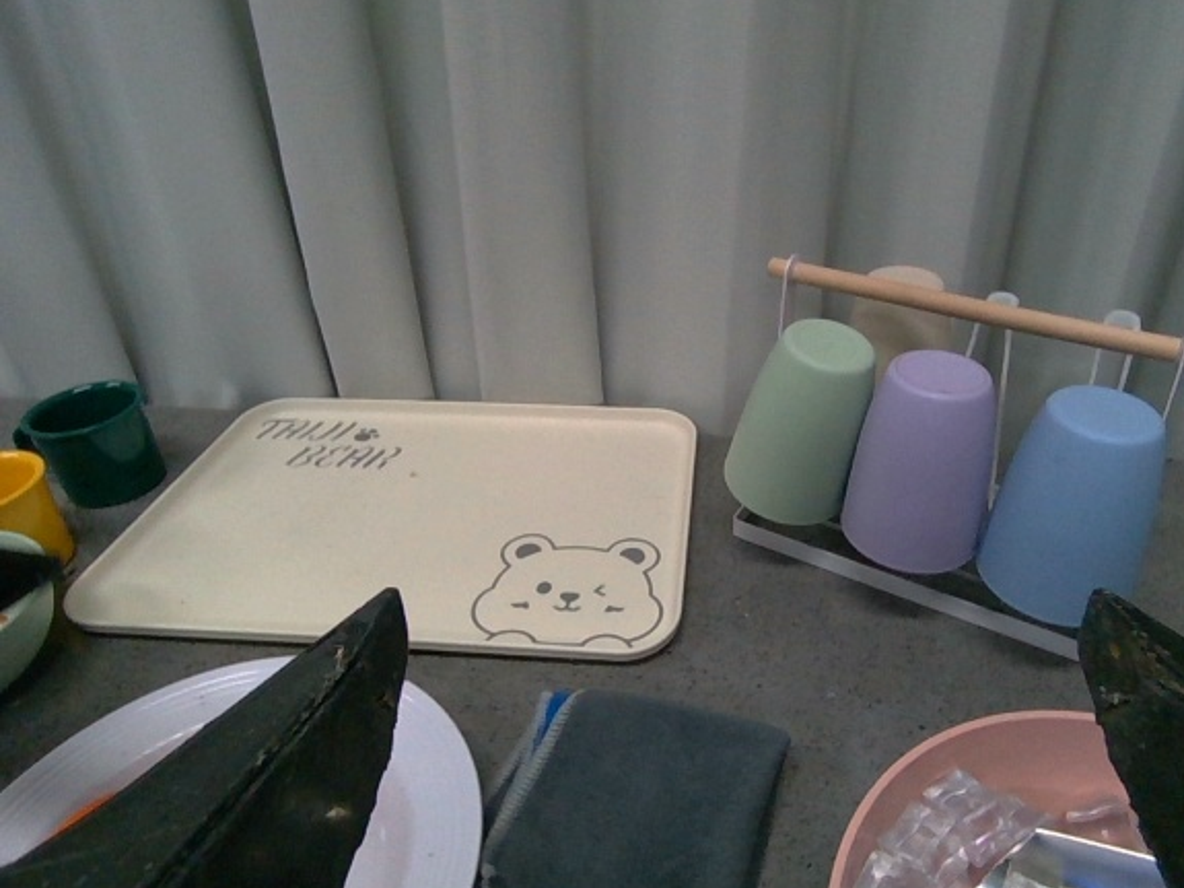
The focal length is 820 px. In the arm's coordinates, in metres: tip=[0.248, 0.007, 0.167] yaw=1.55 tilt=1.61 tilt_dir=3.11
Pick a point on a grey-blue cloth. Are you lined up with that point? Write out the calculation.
Grey-blue cloth: at (633, 798)
Going straight down, the gripper lands: below the image
Error right in the image ≈ -0.028 m
Error up in the image ≈ 0.172 m
Image right, in the arm's axes = (cos(yaw), sin(yaw)) = (cos(1.55), sin(1.55)) = (0.021, 1.000)
Image up, in the arm's axes = (-sin(yaw), cos(yaw)) = (-1.000, 0.021)
Move = error right × image right + error up × image up = -0.028 × (0.021, 1.000) + 0.172 × (-1.000, 0.021) = (-0.173, -0.024) m
New position = tip + move = (0.248, 0.007) + (-0.173, -0.024) = (0.075, -0.017) m
Distance to move = √((-0.173)² + (-0.024)²) = 0.175 m
Lined up (within 0.02 m)? 0.175 ≥ 0.02, so no
